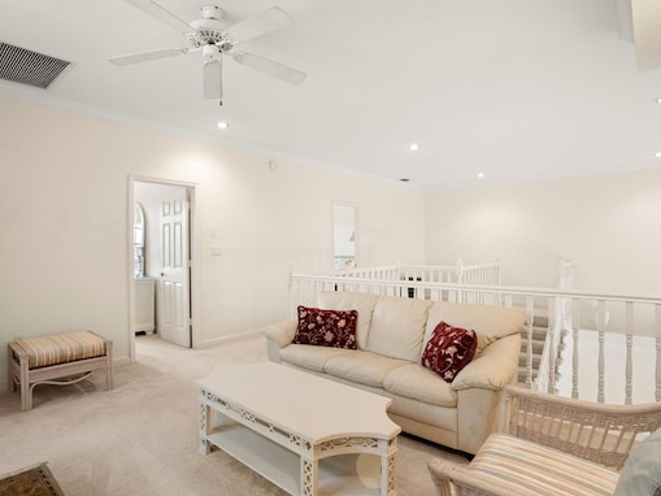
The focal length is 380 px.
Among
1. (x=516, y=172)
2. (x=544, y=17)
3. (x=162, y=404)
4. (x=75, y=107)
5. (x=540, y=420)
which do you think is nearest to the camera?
(x=540, y=420)

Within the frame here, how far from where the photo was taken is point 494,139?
5.03 m

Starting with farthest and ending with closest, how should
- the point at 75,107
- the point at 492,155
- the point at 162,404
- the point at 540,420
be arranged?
the point at 492,155 → the point at 75,107 → the point at 162,404 → the point at 540,420

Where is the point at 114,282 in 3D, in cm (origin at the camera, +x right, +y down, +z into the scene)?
(-229, 37, 393)

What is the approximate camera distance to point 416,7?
2244 mm

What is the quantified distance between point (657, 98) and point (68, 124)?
5658 millimetres

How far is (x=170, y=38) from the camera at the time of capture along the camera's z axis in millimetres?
2553

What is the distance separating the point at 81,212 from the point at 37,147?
684 mm

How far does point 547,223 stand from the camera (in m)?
7.29

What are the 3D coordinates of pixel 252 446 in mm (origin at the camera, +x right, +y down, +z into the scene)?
(-449, 1134, 2156)

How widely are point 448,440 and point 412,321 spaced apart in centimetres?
90

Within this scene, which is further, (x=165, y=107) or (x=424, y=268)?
(x=424, y=268)

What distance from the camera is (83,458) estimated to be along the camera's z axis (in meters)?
2.24

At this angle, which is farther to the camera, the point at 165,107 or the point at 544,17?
the point at 165,107

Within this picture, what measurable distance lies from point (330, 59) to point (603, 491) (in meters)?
2.89

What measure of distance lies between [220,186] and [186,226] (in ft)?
2.21

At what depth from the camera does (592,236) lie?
6813 millimetres

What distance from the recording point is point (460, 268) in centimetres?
513

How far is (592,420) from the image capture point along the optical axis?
63.5 inches

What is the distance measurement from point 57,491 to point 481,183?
817 cm

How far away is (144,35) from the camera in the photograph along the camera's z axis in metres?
2.50

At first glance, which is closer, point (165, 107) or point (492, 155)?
point (165, 107)

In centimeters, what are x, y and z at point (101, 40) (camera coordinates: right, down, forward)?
(-158, -143, 255)
